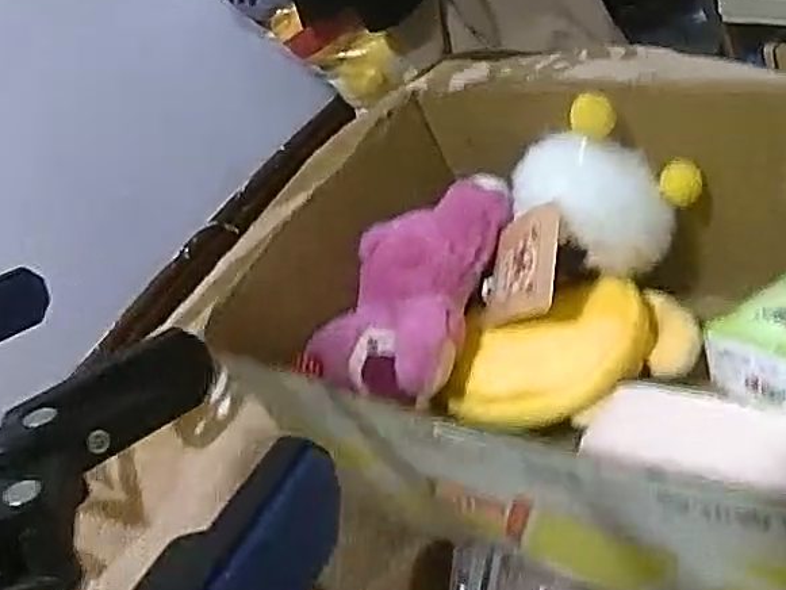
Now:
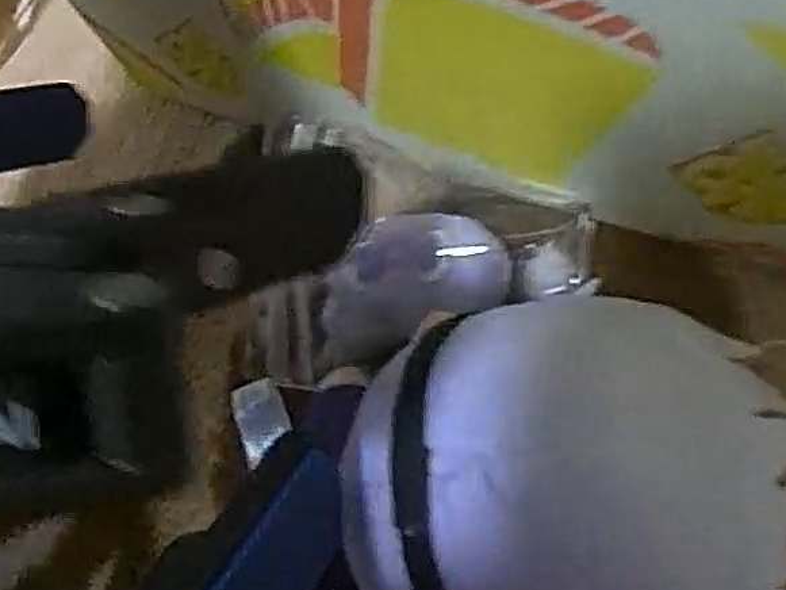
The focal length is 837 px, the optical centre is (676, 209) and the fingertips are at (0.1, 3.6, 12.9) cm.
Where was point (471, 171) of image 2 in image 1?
[586, 582]
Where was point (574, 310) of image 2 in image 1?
out of view
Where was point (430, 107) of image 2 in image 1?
[561, 555]
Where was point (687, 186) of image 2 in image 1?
out of view
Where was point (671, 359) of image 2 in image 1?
out of view
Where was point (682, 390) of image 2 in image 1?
out of view
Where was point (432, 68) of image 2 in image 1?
[561, 543]
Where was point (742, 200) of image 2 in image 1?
out of view
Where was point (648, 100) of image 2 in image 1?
[675, 571]
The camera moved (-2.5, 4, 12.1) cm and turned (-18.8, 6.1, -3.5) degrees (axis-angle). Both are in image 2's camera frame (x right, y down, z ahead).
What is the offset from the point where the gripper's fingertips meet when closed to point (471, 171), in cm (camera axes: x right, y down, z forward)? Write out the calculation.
In image 1: (586, 582)
Lens distortion: too large to triangulate
Depth by eye ≈ 16.3 cm
Right of the camera = (x - centre x) × depth / focal length = (471 - 676) × 16.3 / 837 = -4.0 cm
Down from the camera = (y - centre y) × depth / focal length = (171 - 209) × 16.3 / 837 = -0.7 cm
Offset = (right, down, depth) - fingertips = (-4.0, -0.7, 16.3) - (0.1, 3.6, 12.9) = (-4.1, -4.3, 3.4) cm
If I closed now, would that point be between the fingertips? no
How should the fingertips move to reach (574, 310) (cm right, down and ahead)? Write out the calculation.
In image 1: out of view, so can't triangulate
Depth by eye ≈ 12.9 cm
Right of the camera = (x - centre x) × depth / focal length = (574 - 676) × 12.9 / 837 = -1.6 cm
Down from the camera = (y - centre y) × depth / focal length = (310 - 209) × 12.9 / 837 = 1.6 cm
Offset = (right, down, depth) - fingertips = (-1.6, 1.6, 12.9) - (0.1, 3.6, 12.9) = (-1.7, -2.0, 0.0) cm
If I closed now, would that point be between the fingertips? no
